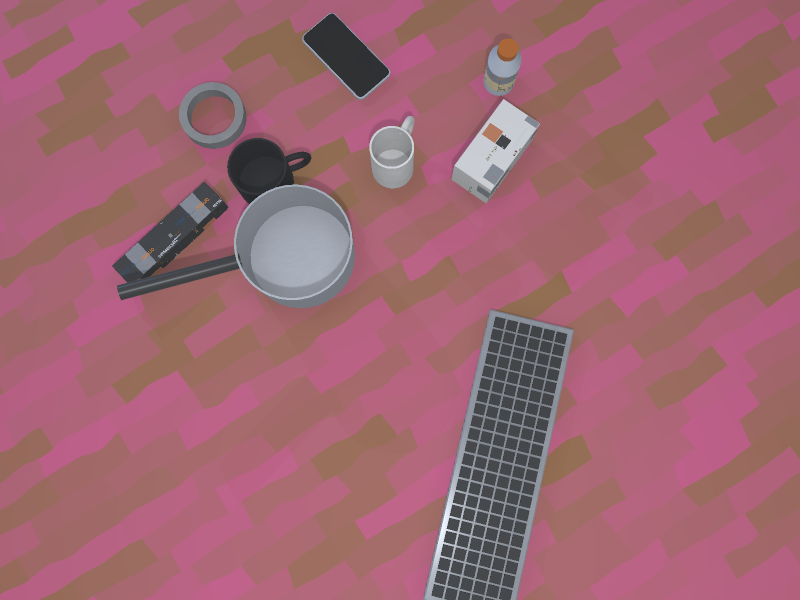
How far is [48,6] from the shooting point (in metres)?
1.236

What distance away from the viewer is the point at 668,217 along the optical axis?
1175 mm

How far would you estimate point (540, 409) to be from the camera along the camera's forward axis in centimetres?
111.2

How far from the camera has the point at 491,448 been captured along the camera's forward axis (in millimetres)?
1107

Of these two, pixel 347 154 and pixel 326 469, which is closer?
pixel 326 469

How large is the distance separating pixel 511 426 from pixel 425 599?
0.276 meters

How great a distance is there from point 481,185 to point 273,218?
327 mm

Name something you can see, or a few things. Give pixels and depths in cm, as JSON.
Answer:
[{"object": "bottle", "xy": [502, 67], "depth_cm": 112.4}]

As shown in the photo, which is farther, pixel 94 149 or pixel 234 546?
pixel 94 149

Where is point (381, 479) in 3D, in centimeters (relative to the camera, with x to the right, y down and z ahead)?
(-2.7, 26.7, 111.4)

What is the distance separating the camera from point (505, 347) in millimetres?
1127

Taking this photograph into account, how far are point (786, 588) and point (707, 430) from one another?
0.247m

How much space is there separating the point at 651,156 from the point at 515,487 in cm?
56.1

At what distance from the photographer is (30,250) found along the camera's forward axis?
1.171 m

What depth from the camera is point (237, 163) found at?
1.151m

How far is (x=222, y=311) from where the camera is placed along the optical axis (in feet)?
3.789

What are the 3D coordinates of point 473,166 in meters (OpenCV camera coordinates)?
(0.110, -0.199, 1.117)
